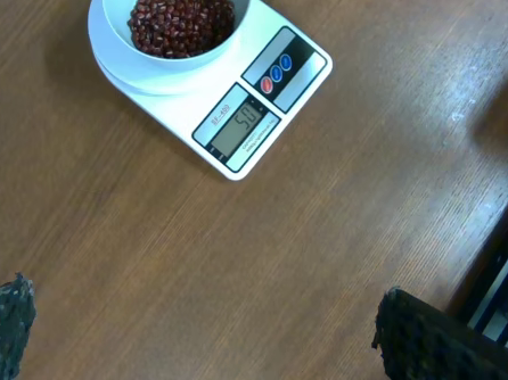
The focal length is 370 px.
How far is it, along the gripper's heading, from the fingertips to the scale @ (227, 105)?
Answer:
Looks like 26.7 centimeters.
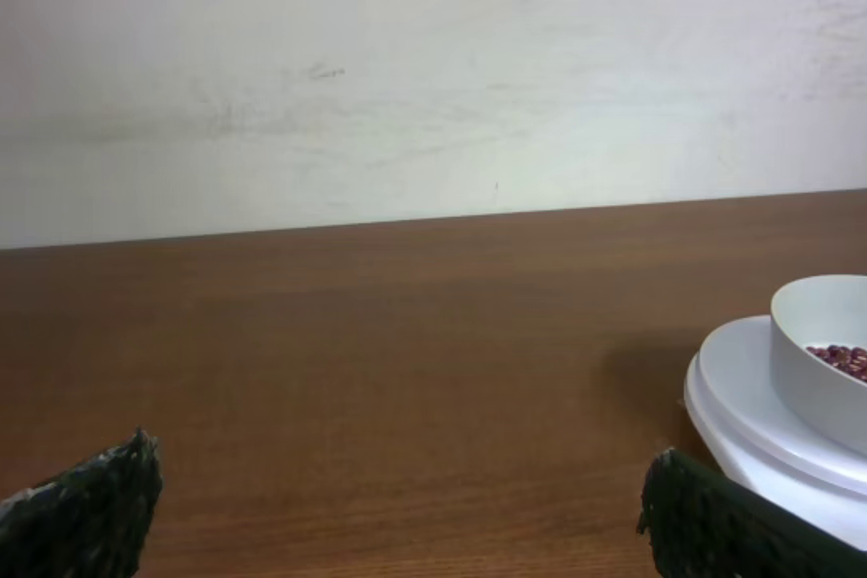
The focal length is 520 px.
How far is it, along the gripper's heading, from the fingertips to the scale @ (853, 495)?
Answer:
Looks like 10.8 centimeters.
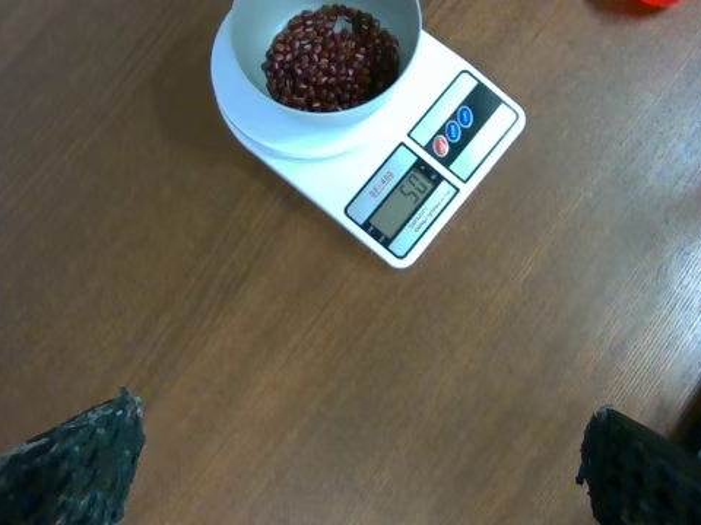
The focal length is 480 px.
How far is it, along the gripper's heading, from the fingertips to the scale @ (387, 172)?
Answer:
Looks like 26.6 centimeters.
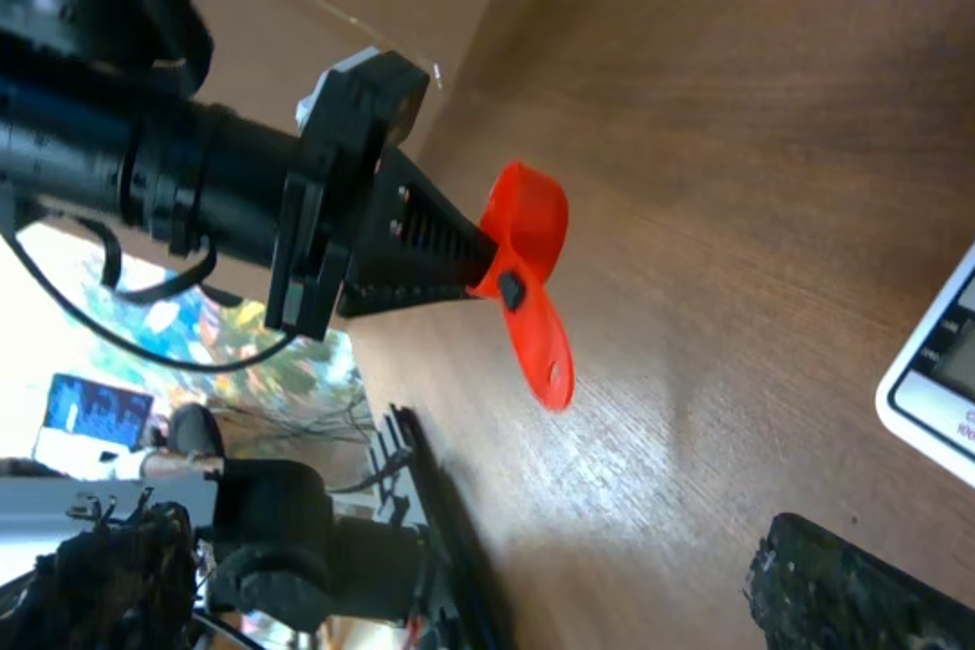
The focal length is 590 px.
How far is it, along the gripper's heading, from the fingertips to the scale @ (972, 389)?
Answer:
Looks like 8.2 centimeters.
